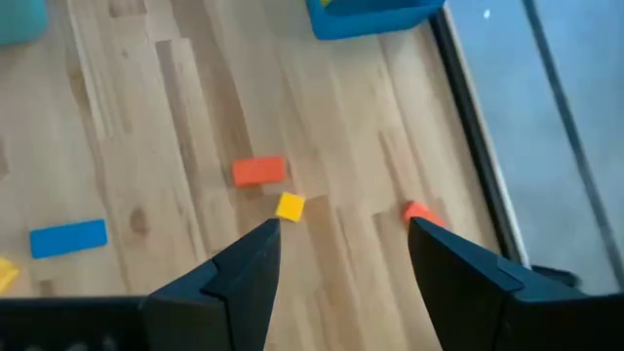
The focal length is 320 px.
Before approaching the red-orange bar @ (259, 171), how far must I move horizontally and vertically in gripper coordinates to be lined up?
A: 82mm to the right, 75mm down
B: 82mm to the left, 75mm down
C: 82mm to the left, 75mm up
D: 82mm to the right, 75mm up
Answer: B
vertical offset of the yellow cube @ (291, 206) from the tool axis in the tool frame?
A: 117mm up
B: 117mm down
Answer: B
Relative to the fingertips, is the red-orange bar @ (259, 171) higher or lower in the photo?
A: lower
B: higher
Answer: B
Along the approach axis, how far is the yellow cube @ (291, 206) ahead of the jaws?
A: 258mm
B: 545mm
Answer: A
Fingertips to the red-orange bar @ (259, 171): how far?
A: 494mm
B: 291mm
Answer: B
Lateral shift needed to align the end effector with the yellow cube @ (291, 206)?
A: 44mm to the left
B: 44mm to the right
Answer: A
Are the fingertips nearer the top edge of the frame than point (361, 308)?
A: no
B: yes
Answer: B
